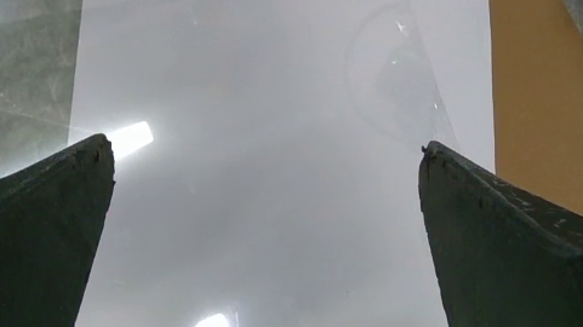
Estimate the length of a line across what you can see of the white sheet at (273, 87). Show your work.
Physical size ≈ 29.7 cm
Edge pixels: (76, 82), (490, 93)
Size in pixels = sqrt((490 - 76)^2 + (93 - 82)^2) = 414 px
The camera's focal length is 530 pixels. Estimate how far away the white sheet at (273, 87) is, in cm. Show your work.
Distance from the camera = focal length * physical size / size in pixels = 530 * 29.7 / 414 = 38.0 cm
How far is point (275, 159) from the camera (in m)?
0.35
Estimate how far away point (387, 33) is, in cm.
38.5
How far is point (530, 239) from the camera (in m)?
0.08
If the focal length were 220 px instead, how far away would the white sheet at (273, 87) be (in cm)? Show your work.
Distance from the camera = focal length * physical size / size in pixels = 220 * 29.7 / 414 = 15.8 cm
